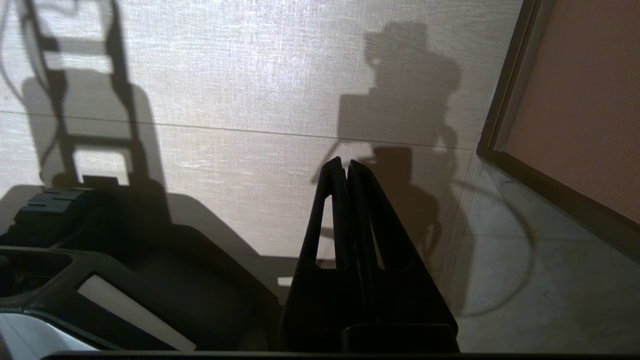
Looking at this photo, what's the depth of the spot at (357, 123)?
roughly 41.9 cm
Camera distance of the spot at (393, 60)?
roughly 39.0 cm
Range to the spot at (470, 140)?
roughly 42.5 cm
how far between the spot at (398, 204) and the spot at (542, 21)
roughly 26.3 cm
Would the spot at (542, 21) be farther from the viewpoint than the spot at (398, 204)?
no
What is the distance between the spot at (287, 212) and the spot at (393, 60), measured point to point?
roughly 24.7 cm
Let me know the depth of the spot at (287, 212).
roughly 47.0 cm
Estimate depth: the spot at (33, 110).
roughly 41.9 cm
